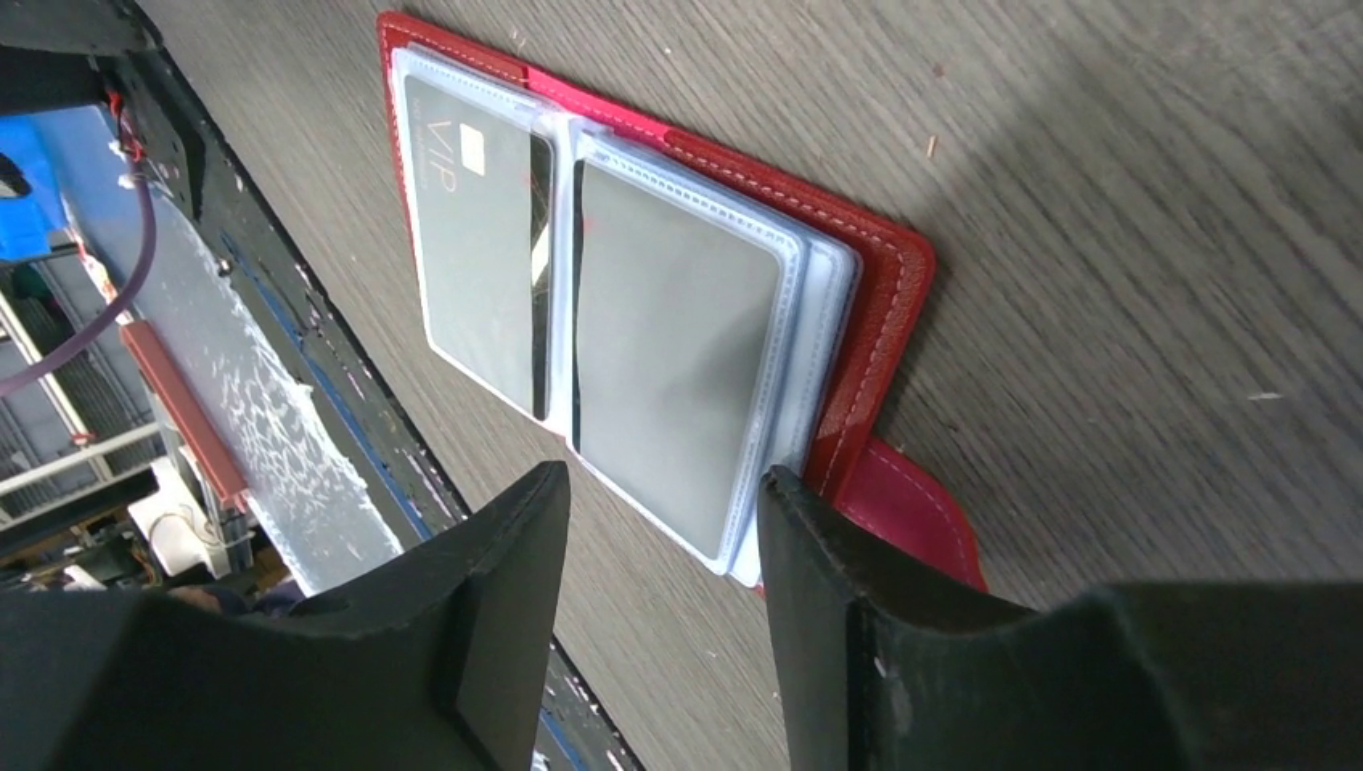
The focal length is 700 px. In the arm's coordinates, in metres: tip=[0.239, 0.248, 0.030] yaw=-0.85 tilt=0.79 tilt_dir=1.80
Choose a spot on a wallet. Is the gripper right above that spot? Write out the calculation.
Wallet: pixel (669, 296)
Spot straight below the gripper: (699, 451)
Gap right in the image ≈ -0.007 m
Gap up in the image ≈ 0.037 m
Image right, in the arm's axes = (cos(yaw), sin(yaw)) = (cos(-0.85), sin(-0.85)) = (0.660, -0.751)
Image up, in the arm's axes = (-sin(yaw), cos(yaw)) = (0.751, 0.660)
Move = gap right × image right + gap up × image up = -0.007 × (0.660, -0.751) + 0.037 × (0.751, 0.660) = (0.023, 0.030) m
New position = tip + move = (0.239, 0.248) + (0.023, 0.030) = (0.262, 0.278) m
Length of the move = √(0.023² + 0.030²) = 0.038 m
Lined up (within 0.02 m)? 0.038 ≥ 0.02, so no
